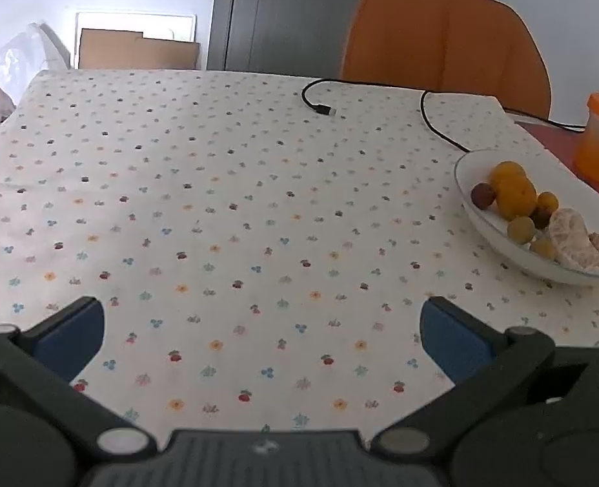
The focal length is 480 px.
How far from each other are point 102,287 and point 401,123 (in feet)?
1.403

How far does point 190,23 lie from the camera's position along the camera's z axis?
1617 mm

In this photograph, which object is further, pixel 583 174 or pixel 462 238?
pixel 583 174

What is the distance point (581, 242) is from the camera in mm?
386

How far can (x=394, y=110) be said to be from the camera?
0.616 metres

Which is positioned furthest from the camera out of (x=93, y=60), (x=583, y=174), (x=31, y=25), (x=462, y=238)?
(x=93, y=60)

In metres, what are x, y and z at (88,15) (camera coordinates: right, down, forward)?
(-0.774, -0.823, 1.498)

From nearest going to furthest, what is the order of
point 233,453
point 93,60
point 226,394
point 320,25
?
point 233,453
point 226,394
point 93,60
point 320,25

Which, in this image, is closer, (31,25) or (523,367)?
(523,367)

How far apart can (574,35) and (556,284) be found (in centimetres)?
106.0

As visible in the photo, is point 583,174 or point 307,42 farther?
point 307,42

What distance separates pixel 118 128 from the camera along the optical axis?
0.453 m

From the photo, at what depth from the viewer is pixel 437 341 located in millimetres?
129

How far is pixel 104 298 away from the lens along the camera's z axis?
28.3cm

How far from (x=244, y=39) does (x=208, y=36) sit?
14.1 centimetres

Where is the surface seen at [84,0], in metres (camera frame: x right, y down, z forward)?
(-0.782, -0.873, 1.466)

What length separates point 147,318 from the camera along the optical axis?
280mm

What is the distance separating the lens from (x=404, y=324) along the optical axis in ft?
1.031

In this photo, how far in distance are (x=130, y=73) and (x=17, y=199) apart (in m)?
0.300

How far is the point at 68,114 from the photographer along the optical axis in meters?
0.457

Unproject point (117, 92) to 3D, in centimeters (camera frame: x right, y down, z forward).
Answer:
(-21.4, -17.5, 51.8)

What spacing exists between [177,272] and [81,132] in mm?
218

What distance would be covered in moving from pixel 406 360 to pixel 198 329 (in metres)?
0.129
